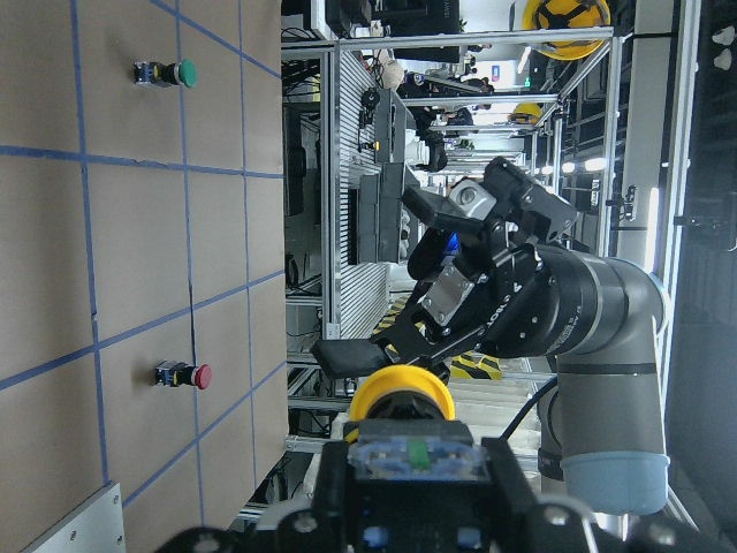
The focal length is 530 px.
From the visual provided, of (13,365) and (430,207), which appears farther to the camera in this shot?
(13,365)

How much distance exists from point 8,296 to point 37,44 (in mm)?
277

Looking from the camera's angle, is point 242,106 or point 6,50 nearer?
point 6,50

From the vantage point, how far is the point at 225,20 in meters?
1.013

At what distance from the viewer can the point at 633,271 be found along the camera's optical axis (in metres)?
0.410

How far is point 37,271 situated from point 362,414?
0.552m

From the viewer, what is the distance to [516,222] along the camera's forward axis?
0.279 meters

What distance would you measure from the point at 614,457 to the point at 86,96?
69.4cm

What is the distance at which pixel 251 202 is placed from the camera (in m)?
1.167

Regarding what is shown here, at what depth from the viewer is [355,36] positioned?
83.45 inches

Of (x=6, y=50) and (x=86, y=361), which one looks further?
(x=86, y=361)

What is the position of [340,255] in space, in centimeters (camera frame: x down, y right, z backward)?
(-8.9, -11.8, -200.6)

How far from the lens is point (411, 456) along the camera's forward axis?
140mm

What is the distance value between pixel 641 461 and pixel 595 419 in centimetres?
4.2

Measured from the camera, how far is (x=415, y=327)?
0.993 feet

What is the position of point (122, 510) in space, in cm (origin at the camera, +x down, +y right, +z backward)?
(32.9, -35.3, -75.5)

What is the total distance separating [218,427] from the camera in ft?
3.418

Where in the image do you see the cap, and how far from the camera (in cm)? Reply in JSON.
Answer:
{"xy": [401, 396], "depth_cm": 18.1}
